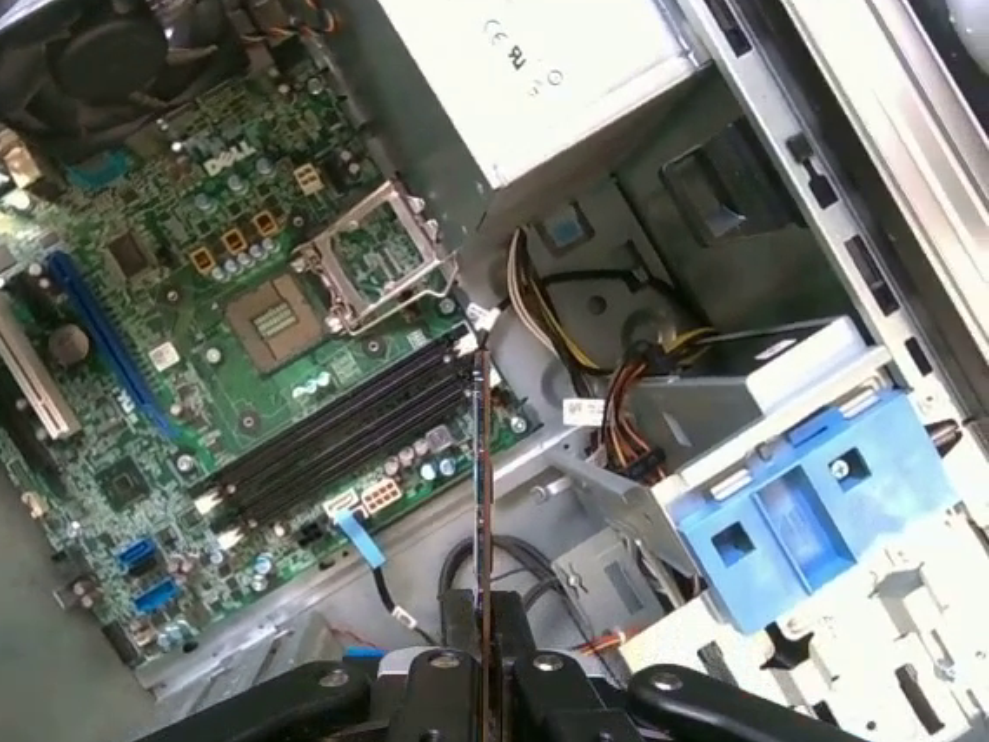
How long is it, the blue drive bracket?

8.1 cm.

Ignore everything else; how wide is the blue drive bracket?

4.5 cm.

